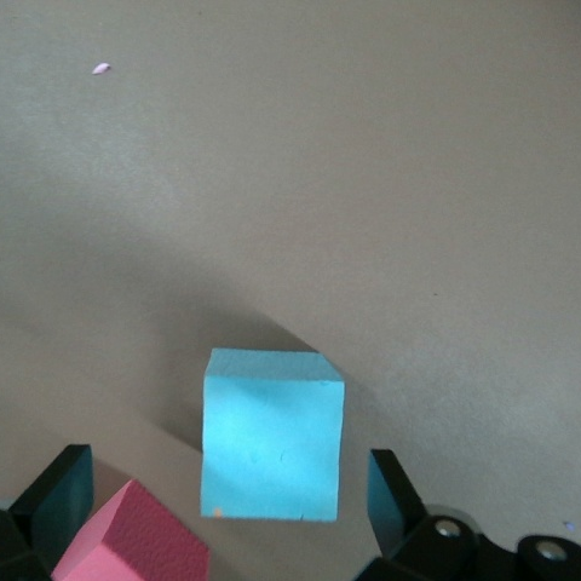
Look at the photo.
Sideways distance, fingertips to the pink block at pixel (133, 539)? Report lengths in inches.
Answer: Left: 1.9 in
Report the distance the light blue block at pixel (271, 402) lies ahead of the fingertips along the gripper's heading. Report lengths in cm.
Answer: 3.2 cm
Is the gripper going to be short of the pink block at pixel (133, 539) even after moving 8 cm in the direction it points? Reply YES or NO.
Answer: NO
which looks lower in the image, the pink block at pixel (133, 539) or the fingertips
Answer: The pink block at pixel (133, 539)
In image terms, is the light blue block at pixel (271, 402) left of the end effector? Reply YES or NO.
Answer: NO
